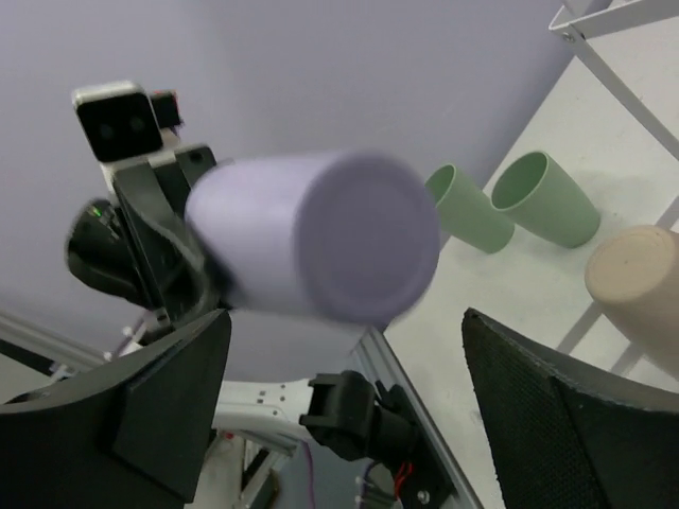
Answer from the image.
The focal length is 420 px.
Q1. Should the camera pan right to bring the pale green cup at (468, 216) to the centre of the shot?
A1. yes

Q2. To find the pale green cup at (468, 216) in a copy of this photo flipped top-to-bottom, should you look on the left or right?
A2. right

